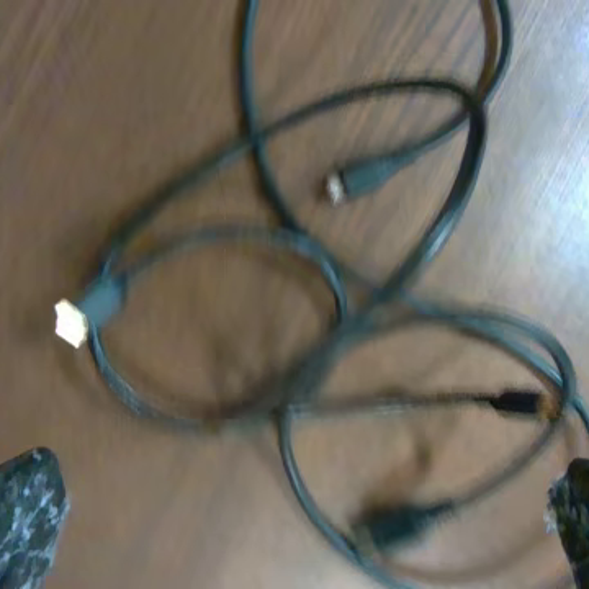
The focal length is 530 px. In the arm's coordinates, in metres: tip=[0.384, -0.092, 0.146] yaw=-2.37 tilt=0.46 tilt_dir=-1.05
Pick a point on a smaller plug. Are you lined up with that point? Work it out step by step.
Smaller plug: at (391, 526)
Where the gripper would land: (278, 362)
Gap right in the picture ≈ 0.056 m
Gap up in the picture ≈ -0.080 m
Picture right, in the arm's axes = (cos(yaw), sin(yaw)) = (cos(-2.37), sin(-2.37)) = (-0.717, -0.697)
Picture up, in the arm's axes = (-sin(yaw), cos(yaw)) = (0.697, -0.717)
Move = gap right × picture right + gap up × picture up = 0.056 × (-0.717, -0.697) + (-0.080) × (0.697, -0.717) = (-0.096, 0.018) m
Goal = tip + move = (0.384, -0.092) + (-0.096, 0.018) = (0.288, -0.074) m
Distance to move = √((-0.096)² + 0.018²) = 0.098 m
Lined up (within 0.02 m)? 0.098 ≥ 0.02, so no
